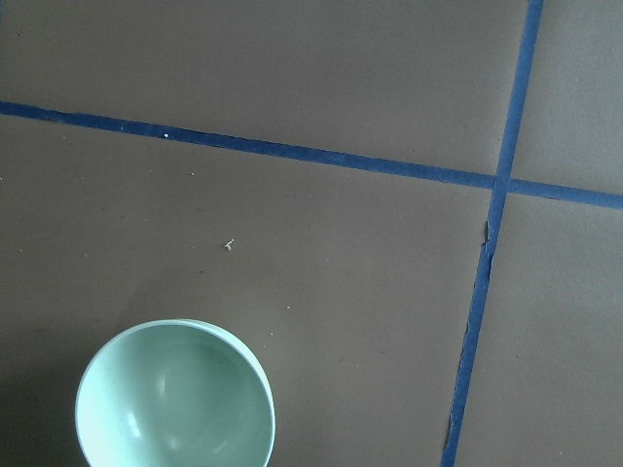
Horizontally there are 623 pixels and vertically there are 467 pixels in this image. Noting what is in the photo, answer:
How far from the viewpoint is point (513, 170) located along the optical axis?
1.076 ft

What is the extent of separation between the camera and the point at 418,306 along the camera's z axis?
339 mm

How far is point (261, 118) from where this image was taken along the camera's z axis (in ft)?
1.109

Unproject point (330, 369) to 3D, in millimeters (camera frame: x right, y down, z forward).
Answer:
(14, 106, 348)

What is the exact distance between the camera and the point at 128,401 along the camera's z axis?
32.9 cm

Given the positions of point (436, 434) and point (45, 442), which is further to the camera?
point (45, 442)

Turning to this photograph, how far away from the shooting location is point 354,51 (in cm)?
33.0

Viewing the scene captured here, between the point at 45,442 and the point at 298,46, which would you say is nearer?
the point at 298,46

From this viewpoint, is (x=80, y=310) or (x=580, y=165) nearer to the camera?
(x=580, y=165)

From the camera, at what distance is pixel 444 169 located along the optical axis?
0.331 m

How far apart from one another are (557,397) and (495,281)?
0.326ft

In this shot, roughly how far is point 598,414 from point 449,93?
26.4 centimetres

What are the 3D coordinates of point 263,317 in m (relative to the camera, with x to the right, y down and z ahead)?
(-0.038, 0.066, 0.349)

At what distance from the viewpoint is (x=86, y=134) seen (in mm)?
348

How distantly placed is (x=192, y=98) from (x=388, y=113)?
0.148 metres

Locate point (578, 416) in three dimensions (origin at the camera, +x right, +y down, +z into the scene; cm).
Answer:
(20.0, 13.9, 33.6)

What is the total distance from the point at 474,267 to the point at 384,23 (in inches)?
7.50

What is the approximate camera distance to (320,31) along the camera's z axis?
1.085 ft

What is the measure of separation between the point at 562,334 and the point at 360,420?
6.48 inches

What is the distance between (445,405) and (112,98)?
34.6 centimetres

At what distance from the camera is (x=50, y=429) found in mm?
366
